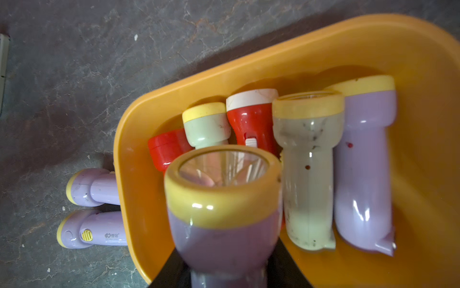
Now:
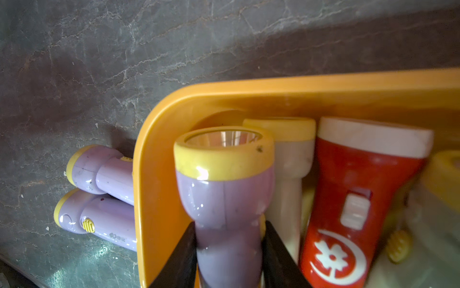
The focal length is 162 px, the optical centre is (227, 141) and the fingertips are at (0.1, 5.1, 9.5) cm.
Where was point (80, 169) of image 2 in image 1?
[77, 185]
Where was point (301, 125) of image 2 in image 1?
[210, 106]
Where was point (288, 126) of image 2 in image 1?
[202, 107]
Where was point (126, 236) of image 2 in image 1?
[118, 231]
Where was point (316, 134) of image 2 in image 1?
[225, 109]
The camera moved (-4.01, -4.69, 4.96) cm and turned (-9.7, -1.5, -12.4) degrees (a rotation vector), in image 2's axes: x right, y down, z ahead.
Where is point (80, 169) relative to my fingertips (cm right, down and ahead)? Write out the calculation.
Same point in image 1: (77, 185)
Lens distortion: small
Without the rotation = (77, 185) rotated by (9.7, 1.5, 12.4) degrees = (84, 125)
Disparity in y = 125 - 169 = -44 px
Pixels from centre = 125 - 141 = -16 px
Depth = (focal length * move down - pixels from centre * move ahead) / disparity = (162 * (-4.69) - (-16) * 4.96) / (-44) = (-759.78 - (-79.36)) / (-44) = -680.42 / (-44) = 15.5 cm
Right of the camera ≈ -14.2 cm
Down from the camera ≈ 2.5 cm
Offset = (right, down, depth) - fingertips = (-14.2, 2.5, 15.5) - (0.1, 5.1, 9.5) = (-14.3, -2.6, 6.0) cm
Would the fingertips close on that exact spot? no
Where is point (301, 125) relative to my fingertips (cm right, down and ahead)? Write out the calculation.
Same point in image 1: (210, 106)
Lens distortion: small
Without the rotation = (210, 106) rotated by (9.7, 1.5, 12.4) degrees = (225, 74)
Disparity in x = 225 - 301 = -76 px
Pixels from centre = 225 - 227 = -2 px
Depth = (focal length * move right - pixels from centre * move ahead) / disparity = (162 * (-4.01) - (-2) * 4.96) / (-76) = (-649.62 - (-9.92)) / (-76) = -639.7 / (-76) = 8.4 cm
Right of the camera = (x - centre x) * depth / focal length = (301 - 227) * 8.4 / 162 = 3.8 cm
Down from the camera = (y - centre y) * depth / focal length = (125 - 141) * 8.4 / 162 = -0.8 cm
Offset = (right, down, depth) - fingertips = (3.8, -0.8, 8.4) - (0.1, 5.1, 9.5) = (3.7, -5.9, -1.1) cm
Would the fingertips close on that exact spot? no
